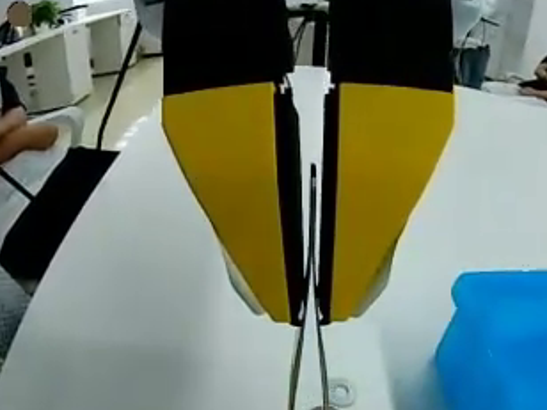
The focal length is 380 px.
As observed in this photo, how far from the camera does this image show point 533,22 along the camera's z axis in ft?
10.480

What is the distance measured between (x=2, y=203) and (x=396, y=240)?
2.700 feet

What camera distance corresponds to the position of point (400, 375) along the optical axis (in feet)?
0.539

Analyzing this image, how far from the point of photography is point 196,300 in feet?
0.675

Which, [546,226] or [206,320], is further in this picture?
[546,226]

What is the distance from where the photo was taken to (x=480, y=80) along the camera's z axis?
2099 mm

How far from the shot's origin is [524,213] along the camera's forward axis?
29.4 centimetres

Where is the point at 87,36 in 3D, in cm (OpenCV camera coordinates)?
(-176.0, -165.8, 300.1)

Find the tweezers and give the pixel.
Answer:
(311, 354)

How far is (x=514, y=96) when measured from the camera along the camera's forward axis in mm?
1795

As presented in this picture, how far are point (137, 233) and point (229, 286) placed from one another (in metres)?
0.089

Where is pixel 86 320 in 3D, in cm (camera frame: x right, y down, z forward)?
(-11.0, 6.2, 19.1)

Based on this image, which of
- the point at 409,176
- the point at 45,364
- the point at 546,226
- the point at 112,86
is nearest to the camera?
the point at 409,176

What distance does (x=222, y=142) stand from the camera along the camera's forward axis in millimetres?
65

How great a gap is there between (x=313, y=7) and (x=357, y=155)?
30.58 inches

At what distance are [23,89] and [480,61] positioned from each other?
148.49 inches

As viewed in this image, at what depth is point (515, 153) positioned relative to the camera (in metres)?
0.414

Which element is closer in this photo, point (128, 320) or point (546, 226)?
point (128, 320)
